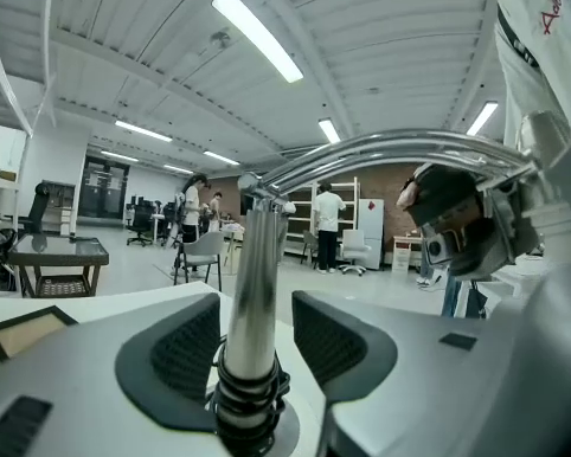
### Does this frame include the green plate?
no

### Does this frame include the upright pole?
yes

